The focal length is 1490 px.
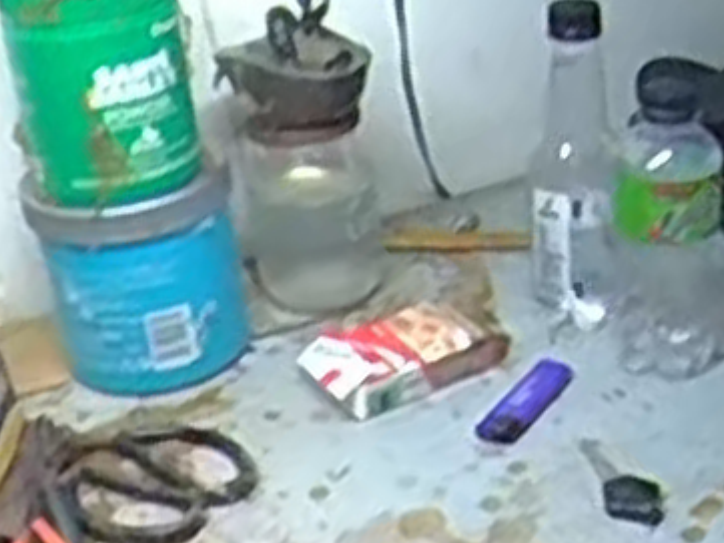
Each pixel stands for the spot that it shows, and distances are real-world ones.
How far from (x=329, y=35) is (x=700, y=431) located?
32.2 cm

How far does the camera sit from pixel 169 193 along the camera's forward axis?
2.704 ft

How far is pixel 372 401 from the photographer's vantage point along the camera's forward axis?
0.830 m

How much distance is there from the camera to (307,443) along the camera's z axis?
32.37 inches

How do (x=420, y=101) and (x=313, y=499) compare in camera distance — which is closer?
(x=313, y=499)

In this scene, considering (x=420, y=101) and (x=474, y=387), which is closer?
(x=474, y=387)

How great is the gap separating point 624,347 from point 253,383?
218 mm

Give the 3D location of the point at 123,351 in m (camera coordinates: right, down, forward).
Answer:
(-0.139, 0.047, 0.867)

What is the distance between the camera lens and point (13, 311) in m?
0.949

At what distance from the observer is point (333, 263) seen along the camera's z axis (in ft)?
3.173

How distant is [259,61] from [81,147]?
128 mm

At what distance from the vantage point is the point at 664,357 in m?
0.853

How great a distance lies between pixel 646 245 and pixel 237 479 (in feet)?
0.850

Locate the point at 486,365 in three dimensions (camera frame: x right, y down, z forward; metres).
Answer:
(0.072, 0.055, 0.864)

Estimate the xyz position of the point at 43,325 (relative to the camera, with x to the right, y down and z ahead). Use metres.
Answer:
(-0.204, 0.035, 0.952)

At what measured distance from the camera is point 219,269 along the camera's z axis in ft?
2.838

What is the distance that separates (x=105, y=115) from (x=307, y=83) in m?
0.127

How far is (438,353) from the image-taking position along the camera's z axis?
854mm

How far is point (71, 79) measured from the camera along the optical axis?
31.04 inches

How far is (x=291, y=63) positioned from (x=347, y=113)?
0.044 meters
